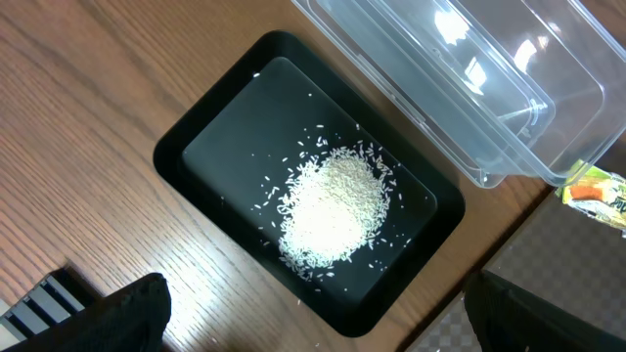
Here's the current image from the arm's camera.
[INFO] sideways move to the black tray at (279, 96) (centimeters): left: 4
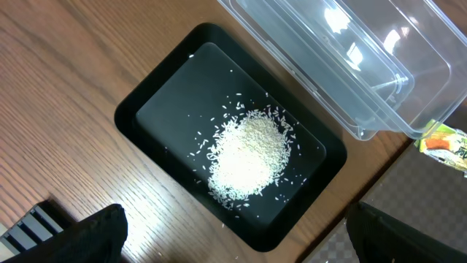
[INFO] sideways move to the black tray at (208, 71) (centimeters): left: 4
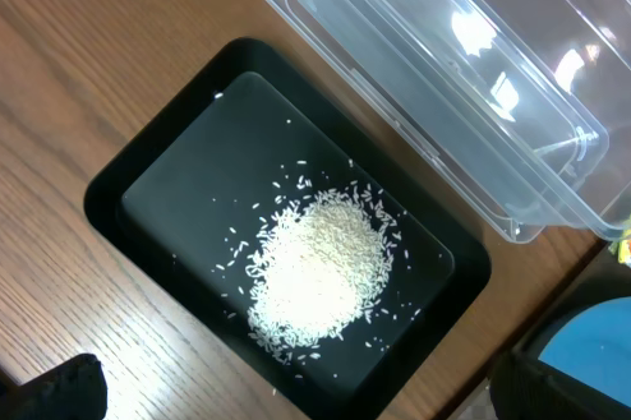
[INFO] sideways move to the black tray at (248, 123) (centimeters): left: 4
